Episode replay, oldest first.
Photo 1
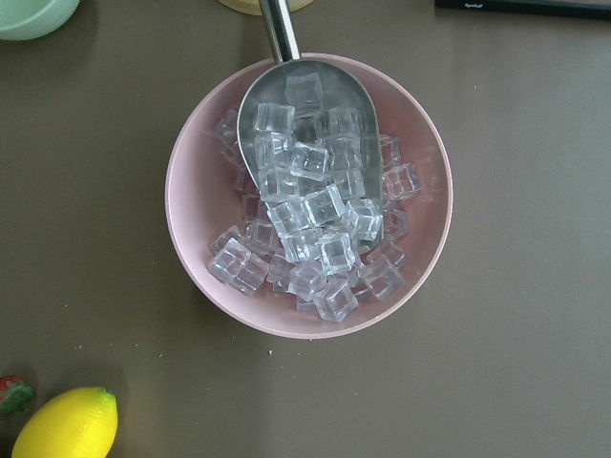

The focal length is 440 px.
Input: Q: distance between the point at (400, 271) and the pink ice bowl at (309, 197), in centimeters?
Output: about 8.9 cm
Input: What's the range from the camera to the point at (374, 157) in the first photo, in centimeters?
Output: about 31.3 cm
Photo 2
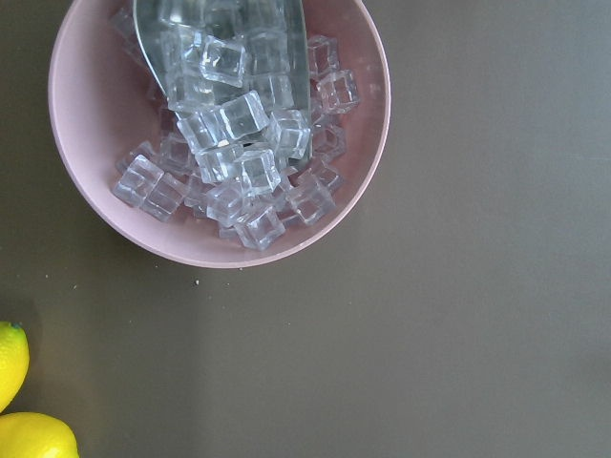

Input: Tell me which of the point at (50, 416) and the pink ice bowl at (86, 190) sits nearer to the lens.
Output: the pink ice bowl at (86, 190)
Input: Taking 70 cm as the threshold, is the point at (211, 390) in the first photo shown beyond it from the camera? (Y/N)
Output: N
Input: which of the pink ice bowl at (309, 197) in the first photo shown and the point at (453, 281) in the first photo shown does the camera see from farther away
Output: the point at (453, 281) in the first photo shown
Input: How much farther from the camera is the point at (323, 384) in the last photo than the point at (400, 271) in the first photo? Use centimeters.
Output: 5.0 cm
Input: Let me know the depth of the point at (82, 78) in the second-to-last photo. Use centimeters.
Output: about 41.3 cm
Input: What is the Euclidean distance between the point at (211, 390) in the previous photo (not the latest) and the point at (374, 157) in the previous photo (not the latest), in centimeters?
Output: about 24.9 cm
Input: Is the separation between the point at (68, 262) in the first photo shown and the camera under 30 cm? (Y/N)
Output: N
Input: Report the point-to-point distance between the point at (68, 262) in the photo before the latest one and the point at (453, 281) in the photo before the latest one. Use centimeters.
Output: about 35.0 cm
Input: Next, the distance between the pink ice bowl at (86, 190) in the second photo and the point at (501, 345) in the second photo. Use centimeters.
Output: about 34.9 cm
